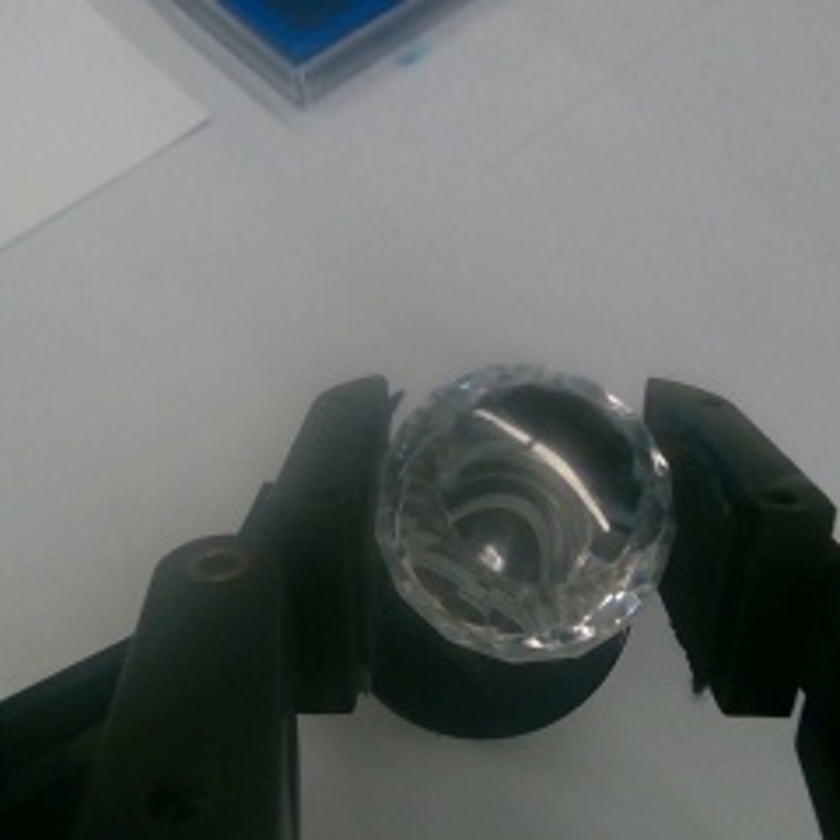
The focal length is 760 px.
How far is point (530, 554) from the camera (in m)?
0.088
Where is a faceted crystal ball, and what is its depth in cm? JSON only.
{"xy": [523, 498], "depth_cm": 9.1}
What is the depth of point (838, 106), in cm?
23.6
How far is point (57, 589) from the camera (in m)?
0.159
